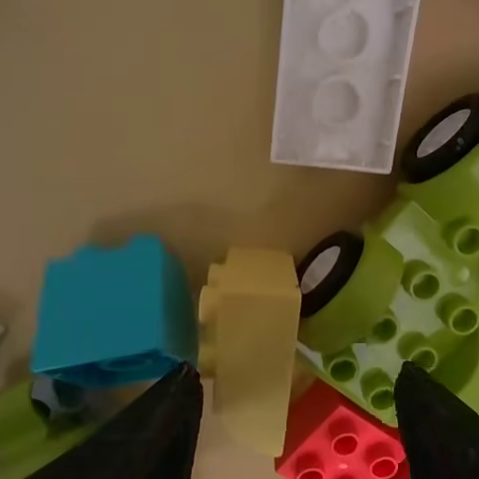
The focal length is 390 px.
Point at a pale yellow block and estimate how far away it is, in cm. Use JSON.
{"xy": [251, 344], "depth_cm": 9.4}
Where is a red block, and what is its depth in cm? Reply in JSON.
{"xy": [341, 434], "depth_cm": 12.0}
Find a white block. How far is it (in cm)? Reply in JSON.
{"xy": [341, 90], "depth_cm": 10.1}
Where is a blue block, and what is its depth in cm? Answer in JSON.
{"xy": [112, 310], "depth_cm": 9.5}
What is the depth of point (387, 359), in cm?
11.2
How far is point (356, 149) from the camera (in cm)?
10.5
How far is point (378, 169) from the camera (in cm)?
10.5
